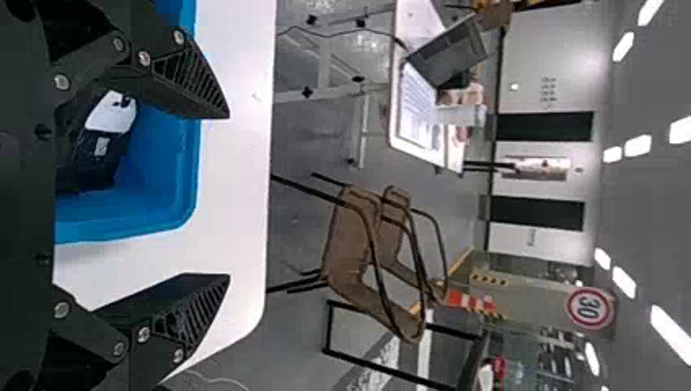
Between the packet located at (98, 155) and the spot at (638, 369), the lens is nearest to the packet located at (98, 155).
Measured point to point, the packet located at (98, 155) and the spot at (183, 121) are 0.07 m apart.
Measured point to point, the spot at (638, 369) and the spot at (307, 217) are 5.92 m apart.
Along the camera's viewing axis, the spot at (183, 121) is 0.29 m out.
